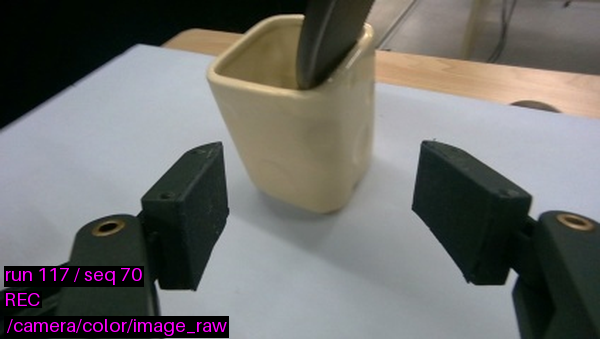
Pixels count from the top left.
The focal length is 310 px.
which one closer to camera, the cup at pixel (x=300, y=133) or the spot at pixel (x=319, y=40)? The spot at pixel (x=319, y=40).
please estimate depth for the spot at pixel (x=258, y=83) 0.219 meters.
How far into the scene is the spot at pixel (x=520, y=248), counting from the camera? 0.072 meters.
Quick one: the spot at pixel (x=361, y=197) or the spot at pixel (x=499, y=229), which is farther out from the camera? The spot at pixel (x=361, y=197).
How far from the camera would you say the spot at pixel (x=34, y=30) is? 0.851 meters.
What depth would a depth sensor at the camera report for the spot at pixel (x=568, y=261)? 0.056 meters.
